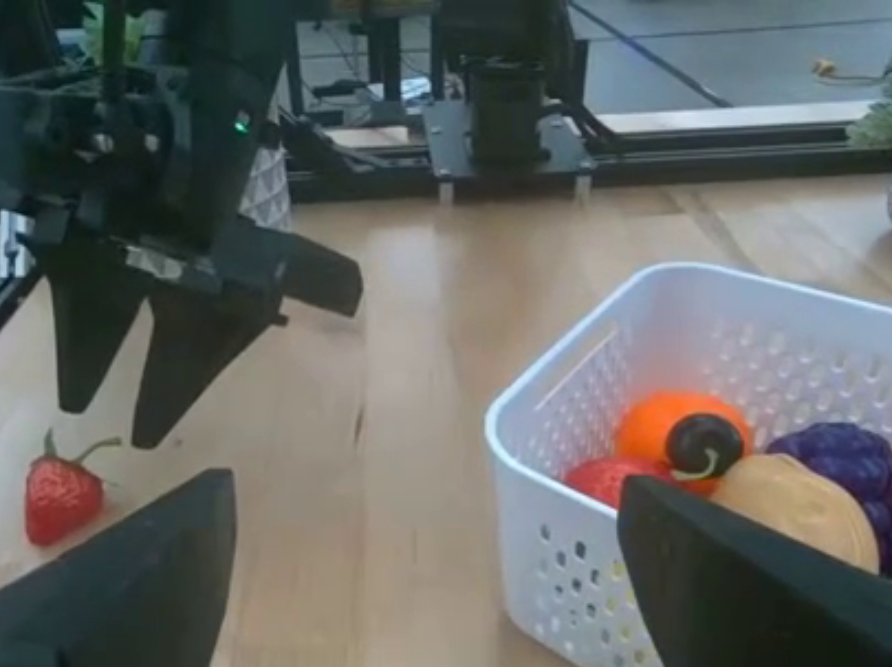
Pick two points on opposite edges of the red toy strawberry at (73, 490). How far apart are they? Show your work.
Real span ≈ 3.1 cm
Edge pixels: (27, 478), (101, 498)
Span in pixels = √((101 − 27)² + (498 − 478)²) = 77 px
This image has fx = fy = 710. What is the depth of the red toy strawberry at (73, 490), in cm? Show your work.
Distance from the camera = focal length × real span ÷ span in pixels = 710 × 3.1 ÷ 77 = 28.6 cm
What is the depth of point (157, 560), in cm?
7.3
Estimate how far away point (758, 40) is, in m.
4.273
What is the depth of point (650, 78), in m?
3.709
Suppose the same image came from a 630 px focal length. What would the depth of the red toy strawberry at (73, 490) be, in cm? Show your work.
Distance from the camera = focal length × real span ÷ span in pixels = 630 × 3.1 ÷ 77 = 25.4 cm
